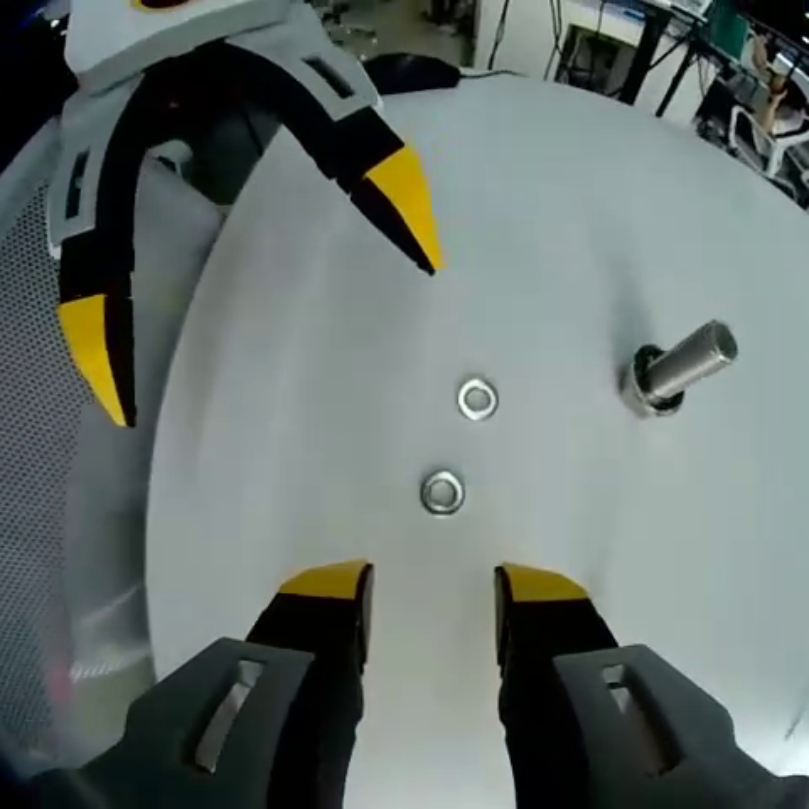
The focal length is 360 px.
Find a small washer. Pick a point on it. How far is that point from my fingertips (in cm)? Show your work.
Where the fingertips would meet: at (426, 575), depth: about 12.5 cm
Small washer: at (477, 396), depth: about 16.3 cm
Forward = object depth - fingertip depth = 16.3 - 12.5 = 3.8 cm
Right of the fingertips: about 2.5 cm
Down from the fingertips: about -6.9 cm
Total distance = sqrt(forward^2 + right^2 + down^2) = sqrt(3.8^2 + 2.5^2 + (-6.9)^2) = 8.3 cm
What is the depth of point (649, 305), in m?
0.18
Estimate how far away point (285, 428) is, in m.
0.16
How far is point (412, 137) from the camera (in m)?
0.21
